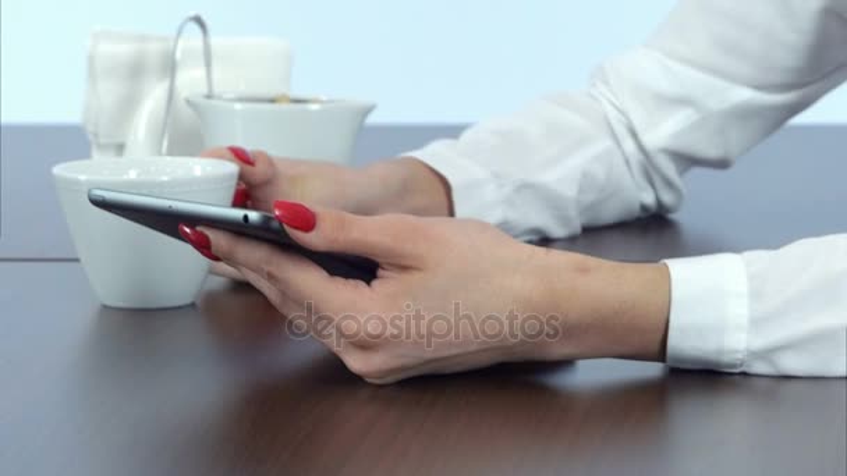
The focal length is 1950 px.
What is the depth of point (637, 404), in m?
1.041
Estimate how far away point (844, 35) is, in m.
1.557
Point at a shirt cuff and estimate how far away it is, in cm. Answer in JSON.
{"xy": [708, 312], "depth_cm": 111.5}
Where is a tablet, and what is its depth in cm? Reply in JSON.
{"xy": [227, 221], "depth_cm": 105.9}
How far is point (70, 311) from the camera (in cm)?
123.0
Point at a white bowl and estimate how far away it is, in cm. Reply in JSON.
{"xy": [133, 244], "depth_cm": 123.2}
